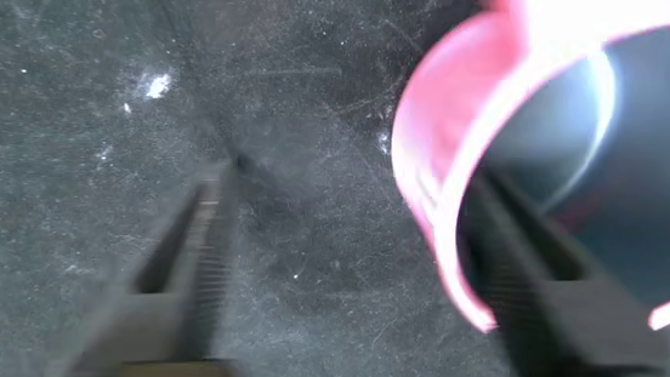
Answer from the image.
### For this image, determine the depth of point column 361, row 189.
About 132 mm

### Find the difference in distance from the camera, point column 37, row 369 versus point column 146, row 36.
About 42 mm

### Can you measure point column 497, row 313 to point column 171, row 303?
About 72 mm

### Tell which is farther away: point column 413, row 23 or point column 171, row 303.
Point column 413, row 23

